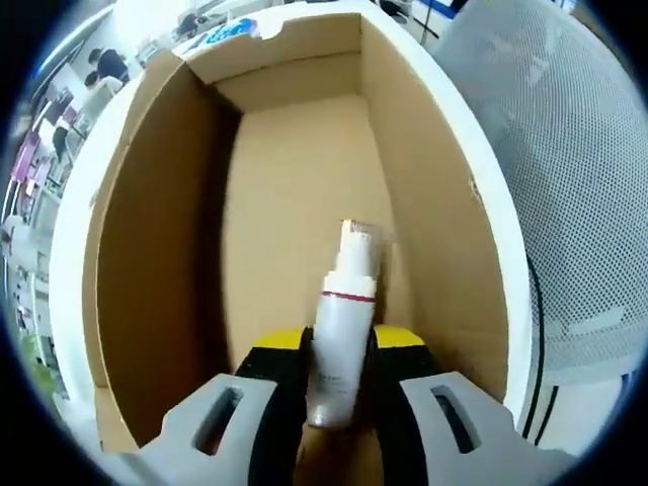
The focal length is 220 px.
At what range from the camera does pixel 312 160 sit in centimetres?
15.6

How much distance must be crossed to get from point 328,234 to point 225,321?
3.73 inches

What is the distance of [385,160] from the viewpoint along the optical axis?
14.0 cm

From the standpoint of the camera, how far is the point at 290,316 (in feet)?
0.422

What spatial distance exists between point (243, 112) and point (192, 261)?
153mm

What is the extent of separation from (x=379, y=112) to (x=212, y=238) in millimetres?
153

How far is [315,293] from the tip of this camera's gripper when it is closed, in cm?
2.1

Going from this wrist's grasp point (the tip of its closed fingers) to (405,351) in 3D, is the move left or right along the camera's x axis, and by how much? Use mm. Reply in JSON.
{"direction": "right", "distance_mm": 33}

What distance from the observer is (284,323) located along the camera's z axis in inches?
5.02

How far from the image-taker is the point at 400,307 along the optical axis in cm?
12.4

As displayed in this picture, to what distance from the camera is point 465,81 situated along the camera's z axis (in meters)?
0.179

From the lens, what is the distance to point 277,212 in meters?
0.147

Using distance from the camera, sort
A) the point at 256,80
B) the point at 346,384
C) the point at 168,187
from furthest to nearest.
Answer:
the point at 256,80, the point at 168,187, the point at 346,384

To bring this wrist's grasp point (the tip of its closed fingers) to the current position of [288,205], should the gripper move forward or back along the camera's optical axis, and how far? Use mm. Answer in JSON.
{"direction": "forward", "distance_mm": 24}

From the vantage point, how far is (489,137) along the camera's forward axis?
16.1cm

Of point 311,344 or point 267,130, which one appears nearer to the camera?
point 311,344

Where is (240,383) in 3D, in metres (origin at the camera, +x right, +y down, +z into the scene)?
(-0.031, 0.048, 0.056)

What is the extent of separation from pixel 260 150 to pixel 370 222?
10.9 centimetres

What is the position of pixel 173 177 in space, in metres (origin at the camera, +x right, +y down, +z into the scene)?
(-0.113, -0.044, 0.118)

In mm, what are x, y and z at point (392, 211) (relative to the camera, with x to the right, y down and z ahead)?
(40, -19, 141)

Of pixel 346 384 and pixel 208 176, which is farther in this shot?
pixel 208 176

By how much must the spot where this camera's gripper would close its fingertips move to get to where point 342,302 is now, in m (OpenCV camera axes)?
(0.007, -0.019, -0.017)

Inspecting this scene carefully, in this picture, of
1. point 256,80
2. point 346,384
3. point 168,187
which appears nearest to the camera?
point 346,384

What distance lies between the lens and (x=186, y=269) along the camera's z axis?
0.126 metres

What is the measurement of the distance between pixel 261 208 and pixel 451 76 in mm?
281

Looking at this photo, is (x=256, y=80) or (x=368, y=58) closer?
(x=368, y=58)

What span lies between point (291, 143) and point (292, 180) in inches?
1.49
